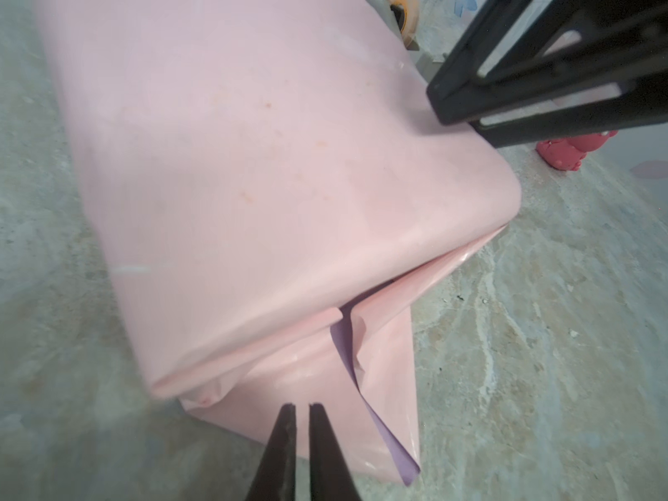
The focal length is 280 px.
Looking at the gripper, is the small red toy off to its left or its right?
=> Right for the small red toy.
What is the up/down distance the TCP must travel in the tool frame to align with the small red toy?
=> Should be 1.7 in up.
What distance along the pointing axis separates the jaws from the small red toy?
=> About 10.4 in, forward only.
